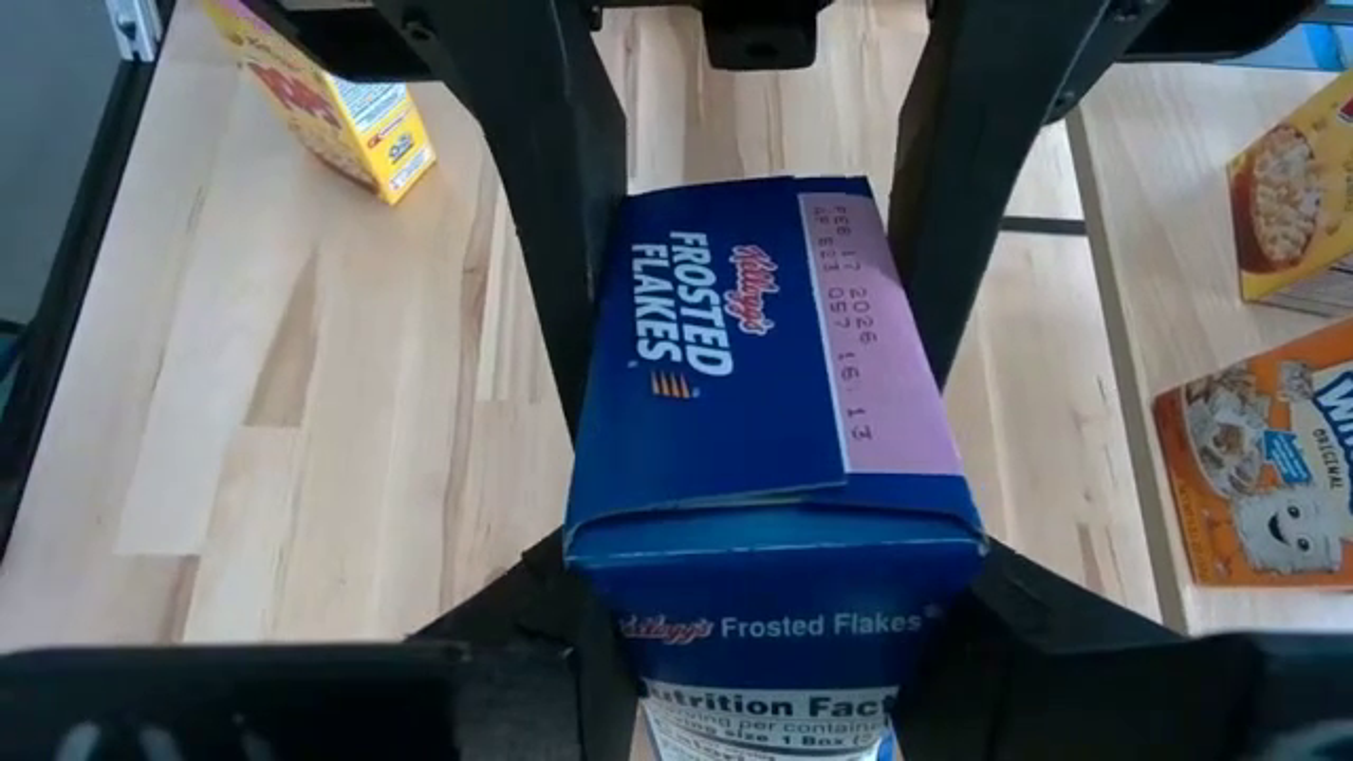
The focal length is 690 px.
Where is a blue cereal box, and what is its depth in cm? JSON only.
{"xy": [776, 542], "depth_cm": 6.8}
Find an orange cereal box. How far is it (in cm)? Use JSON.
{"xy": [1256, 421], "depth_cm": 22.4}
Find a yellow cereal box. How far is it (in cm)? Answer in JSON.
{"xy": [354, 119], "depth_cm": 35.7}
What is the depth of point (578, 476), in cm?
7.5
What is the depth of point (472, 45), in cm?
9.6
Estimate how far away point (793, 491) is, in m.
0.071
